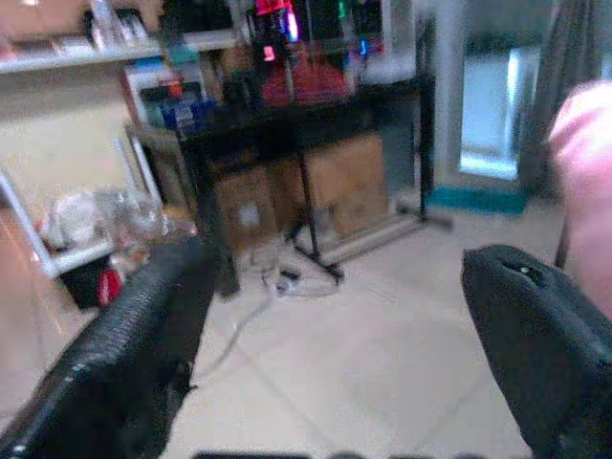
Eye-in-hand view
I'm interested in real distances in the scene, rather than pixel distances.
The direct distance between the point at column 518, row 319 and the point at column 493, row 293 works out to 0.4 inches.
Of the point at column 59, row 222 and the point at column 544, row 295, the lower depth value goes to the point at column 544, row 295.
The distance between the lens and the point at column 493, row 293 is 3.4 inches.
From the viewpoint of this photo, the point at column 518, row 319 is 3.0 inches away.
